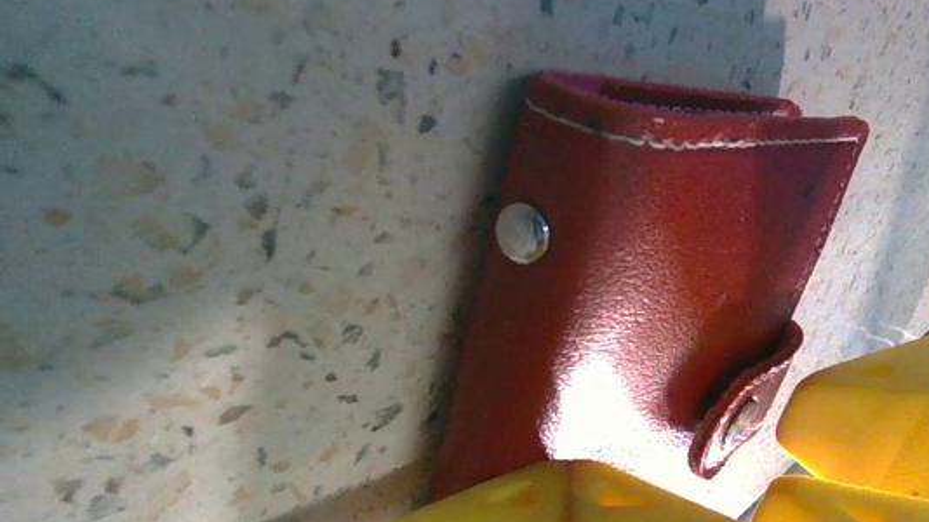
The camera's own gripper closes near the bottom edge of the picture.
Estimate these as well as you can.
- Work out whether, in its camera frame, the gripper shifts up or down to point straight at the red wallet.
- Up
- What lateral offset do the fingertips have to make up to be aligned with the red wallet?
- 1 cm to the right
- What depth would a depth sensor at the camera report for the red wallet?
- 8 cm
